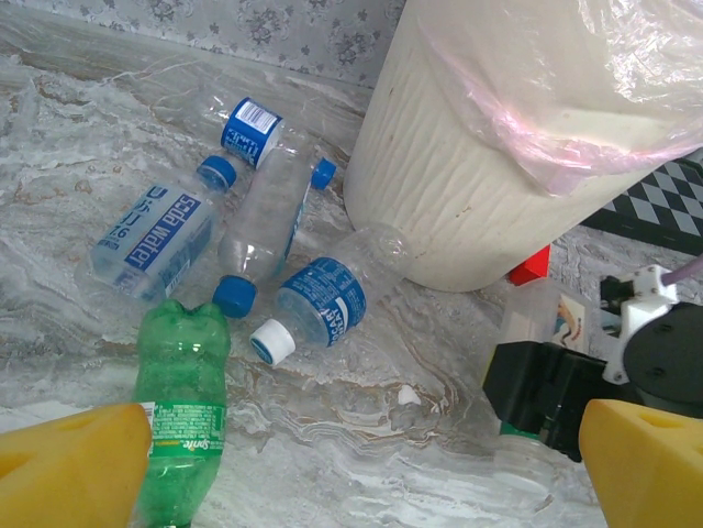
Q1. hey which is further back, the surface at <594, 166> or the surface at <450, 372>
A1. The surface at <450, 372>.

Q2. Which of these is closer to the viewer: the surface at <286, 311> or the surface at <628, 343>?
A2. The surface at <628, 343>.

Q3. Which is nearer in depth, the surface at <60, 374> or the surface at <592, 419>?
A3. The surface at <592, 419>.

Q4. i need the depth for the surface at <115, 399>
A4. Roughly 30.3 cm.

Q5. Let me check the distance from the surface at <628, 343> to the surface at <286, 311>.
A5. Roughly 22.6 cm.

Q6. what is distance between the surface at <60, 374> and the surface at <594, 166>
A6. Roughly 38.5 cm.

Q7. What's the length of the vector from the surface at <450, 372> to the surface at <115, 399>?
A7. Roughly 27.9 cm.

